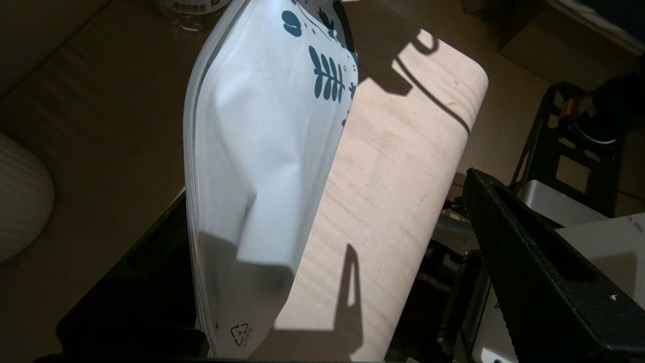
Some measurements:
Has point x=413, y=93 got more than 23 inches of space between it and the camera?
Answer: no
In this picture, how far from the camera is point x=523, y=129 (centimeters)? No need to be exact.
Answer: 136 centimeters
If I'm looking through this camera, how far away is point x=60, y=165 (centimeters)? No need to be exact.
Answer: 24 centimeters
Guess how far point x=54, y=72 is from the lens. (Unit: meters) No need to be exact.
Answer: 0.26 meters
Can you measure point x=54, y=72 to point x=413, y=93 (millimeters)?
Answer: 315 millimeters
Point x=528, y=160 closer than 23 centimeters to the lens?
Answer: no
